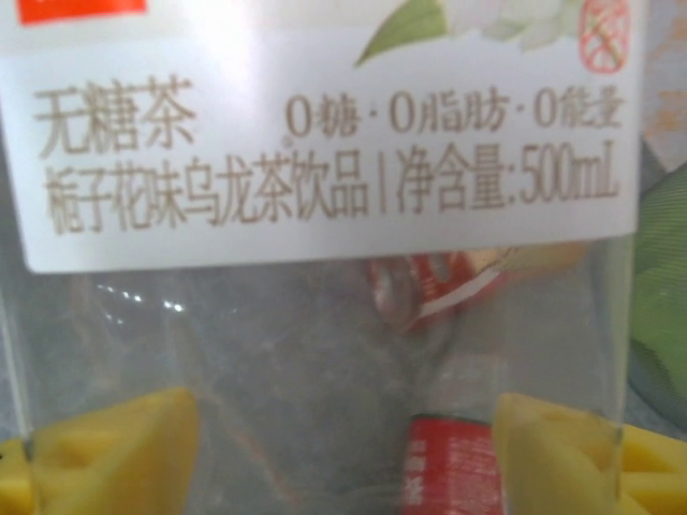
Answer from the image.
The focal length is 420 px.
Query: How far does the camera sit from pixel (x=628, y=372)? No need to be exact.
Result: 320 mm.
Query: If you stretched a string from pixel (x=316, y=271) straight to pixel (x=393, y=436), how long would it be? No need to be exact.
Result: 112 mm.
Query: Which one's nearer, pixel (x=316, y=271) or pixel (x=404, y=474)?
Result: Pixel (x=404, y=474).
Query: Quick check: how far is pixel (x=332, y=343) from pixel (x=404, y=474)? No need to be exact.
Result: 84 mm.
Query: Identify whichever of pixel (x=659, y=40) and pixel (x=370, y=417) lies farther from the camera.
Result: Pixel (x=659, y=40).
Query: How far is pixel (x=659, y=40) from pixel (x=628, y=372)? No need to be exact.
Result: 397 mm.
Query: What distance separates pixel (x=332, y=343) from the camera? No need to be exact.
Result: 261 mm.
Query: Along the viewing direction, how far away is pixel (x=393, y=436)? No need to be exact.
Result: 248 mm.
